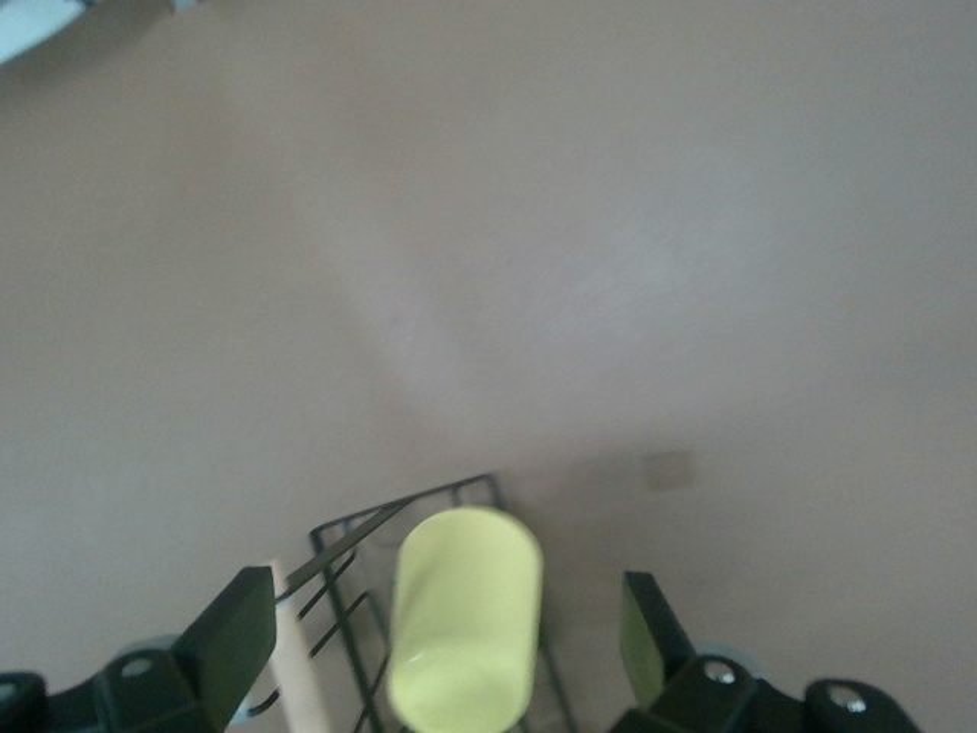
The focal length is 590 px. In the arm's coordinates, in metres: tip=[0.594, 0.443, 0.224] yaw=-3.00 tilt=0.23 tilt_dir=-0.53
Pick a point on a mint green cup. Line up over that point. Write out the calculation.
Mint green cup: pixel (469, 564)
Going straight down, the gripper lands at: (505, 513)
Offset right in the picture: about -0.011 m
Offset up in the picture: about -0.016 m
Picture right, in the arm's axes = (cos(yaw), sin(yaw)) = (cos(-3.00), sin(-3.00)) = (-0.990, -0.141)
Picture up, in the arm's axes = (-sin(yaw), cos(yaw)) = (0.141, -0.990)
Move = offset right * picture right + offset up * picture up = -0.011 * (-0.990, -0.141) + (-0.016) * (0.141, -0.990) = (0.009, 0.017) m
New position = tip + move = (0.594, 0.443) + (0.009, 0.017) = (0.603, 0.460) m
Length of the move = sqrt(0.009^2 + 0.017^2) = 0.019 m
Lined up before moving (within 0.02 m)? 0.019 < 0.02, so yes
